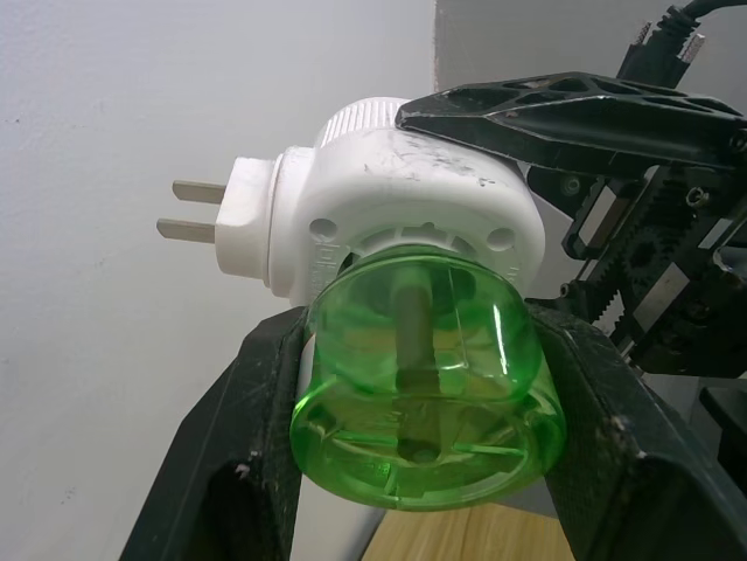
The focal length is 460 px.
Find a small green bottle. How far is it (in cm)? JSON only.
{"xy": [428, 409], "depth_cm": 6.5}
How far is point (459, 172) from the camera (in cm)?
8.6
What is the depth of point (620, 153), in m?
0.091
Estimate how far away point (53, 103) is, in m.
0.198
